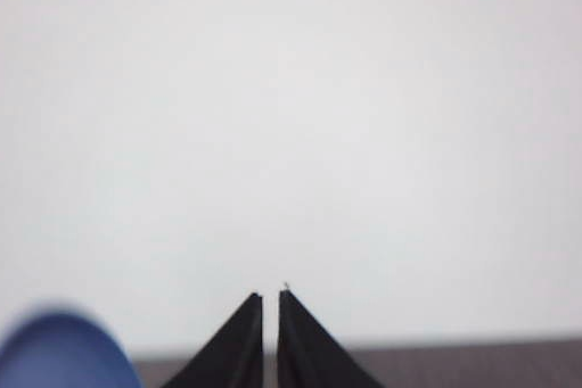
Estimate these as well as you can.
Q: Quick one: fingertip distance to the blue plate at x=50, y=381?
A: The gap between the jaw tips and the blue plate at x=50, y=381 is about 32.0 cm.
